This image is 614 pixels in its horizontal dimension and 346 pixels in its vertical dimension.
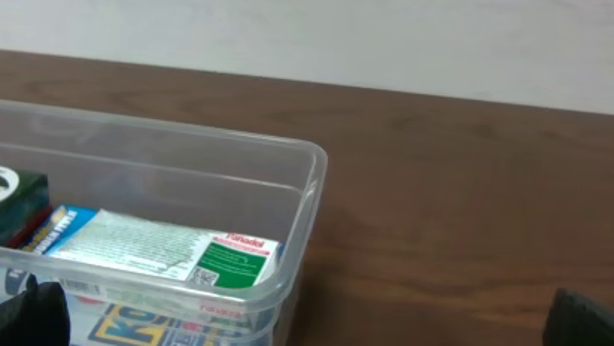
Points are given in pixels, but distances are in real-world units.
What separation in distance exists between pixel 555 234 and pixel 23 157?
0.41m

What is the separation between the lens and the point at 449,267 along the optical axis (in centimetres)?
35.5

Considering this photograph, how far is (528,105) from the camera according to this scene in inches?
22.81

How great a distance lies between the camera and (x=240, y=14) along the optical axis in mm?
584

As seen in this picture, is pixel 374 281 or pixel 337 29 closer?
pixel 374 281

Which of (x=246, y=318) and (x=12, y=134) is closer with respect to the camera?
(x=246, y=318)

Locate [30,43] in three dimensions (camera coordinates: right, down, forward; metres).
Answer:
(-0.391, -0.182, 0.670)

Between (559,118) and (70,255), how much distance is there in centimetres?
52.4

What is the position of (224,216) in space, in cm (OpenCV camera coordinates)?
(-5.6, 2.9, 33.0)

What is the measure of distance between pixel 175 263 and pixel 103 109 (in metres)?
0.34

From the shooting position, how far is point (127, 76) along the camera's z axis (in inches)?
24.93

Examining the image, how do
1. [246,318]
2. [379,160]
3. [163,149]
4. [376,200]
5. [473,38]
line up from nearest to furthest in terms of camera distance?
[246,318] < [163,149] < [376,200] < [379,160] < [473,38]

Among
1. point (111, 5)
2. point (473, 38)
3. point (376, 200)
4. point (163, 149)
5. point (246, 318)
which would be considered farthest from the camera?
point (111, 5)

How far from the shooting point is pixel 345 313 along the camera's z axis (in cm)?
32.0

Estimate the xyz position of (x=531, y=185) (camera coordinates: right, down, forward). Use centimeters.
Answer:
(20.6, 1.1, 44.4)

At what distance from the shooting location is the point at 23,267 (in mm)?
228

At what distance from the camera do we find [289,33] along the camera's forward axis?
0.58 metres

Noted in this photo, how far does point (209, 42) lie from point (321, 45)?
0.477 feet

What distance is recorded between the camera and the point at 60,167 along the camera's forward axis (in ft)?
1.11

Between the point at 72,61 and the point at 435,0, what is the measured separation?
499 millimetres

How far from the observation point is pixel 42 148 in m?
0.34

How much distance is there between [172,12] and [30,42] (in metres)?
0.23

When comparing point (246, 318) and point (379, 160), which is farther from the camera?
point (379, 160)
